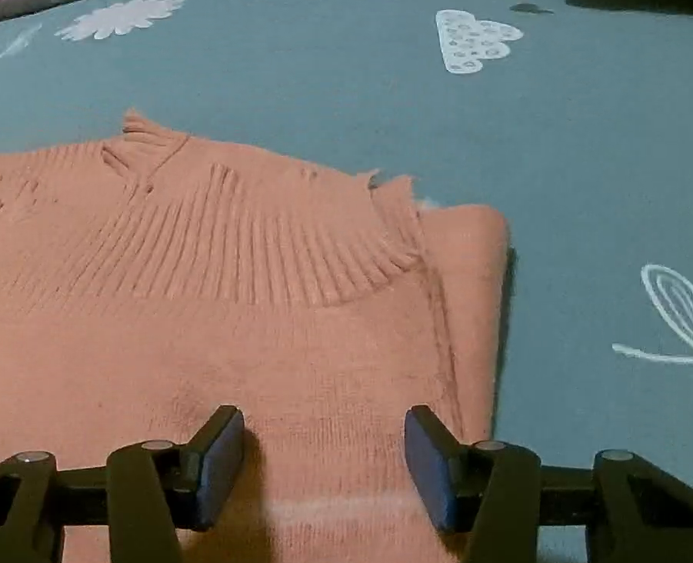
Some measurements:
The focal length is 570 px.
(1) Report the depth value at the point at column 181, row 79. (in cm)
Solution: 39.0 cm
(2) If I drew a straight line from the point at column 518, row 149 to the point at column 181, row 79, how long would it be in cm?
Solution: 24.8 cm
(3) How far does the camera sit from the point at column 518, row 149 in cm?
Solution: 29.0 cm
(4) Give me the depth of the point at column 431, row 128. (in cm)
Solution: 30.8 cm
